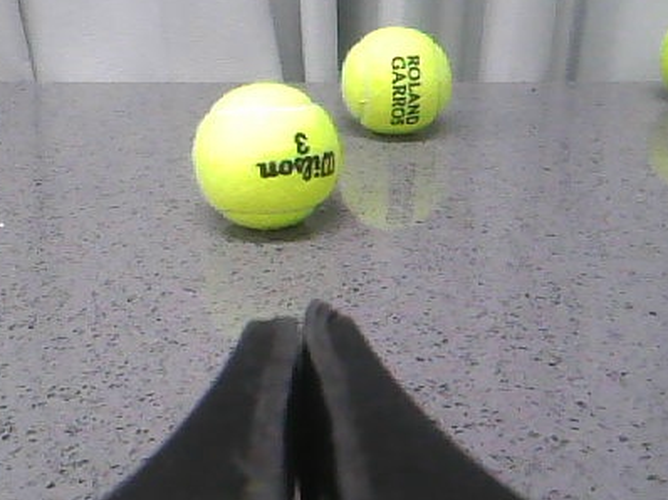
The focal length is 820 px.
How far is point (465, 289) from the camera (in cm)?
33.4
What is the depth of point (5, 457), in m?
0.244
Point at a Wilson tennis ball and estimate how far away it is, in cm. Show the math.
Position in the image: (266, 146)
Opposite edges: (213, 207), (316, 105)
Apparent size = √((316 − 213)² + (207 − 105)²) = 145 px
Physical size ≈ 6.5 cm
Distance from the camera = focal length × physical size ÷ apparent size = 820 × 6.5 ÷ 145 = 36.8 cm
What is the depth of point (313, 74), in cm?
65.7
